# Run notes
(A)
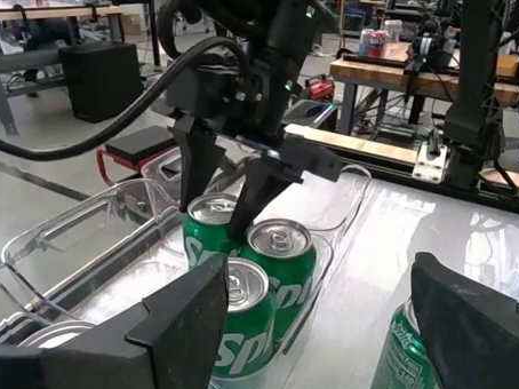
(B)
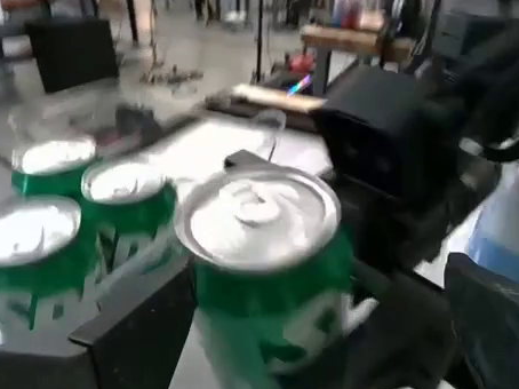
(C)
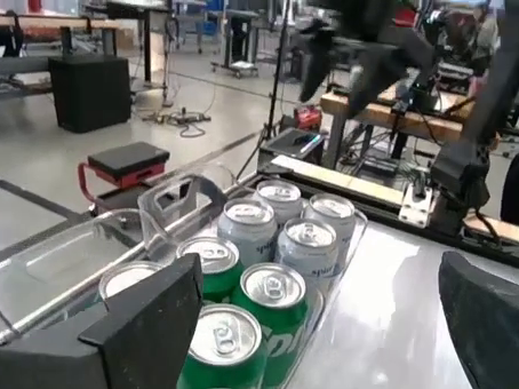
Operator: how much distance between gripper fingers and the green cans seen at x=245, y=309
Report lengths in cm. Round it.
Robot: 19
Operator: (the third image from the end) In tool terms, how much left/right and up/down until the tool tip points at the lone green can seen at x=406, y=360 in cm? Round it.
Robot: 7 to the right / 12 down
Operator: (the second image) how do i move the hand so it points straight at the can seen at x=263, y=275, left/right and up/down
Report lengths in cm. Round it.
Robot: 2 to the left / 0 down
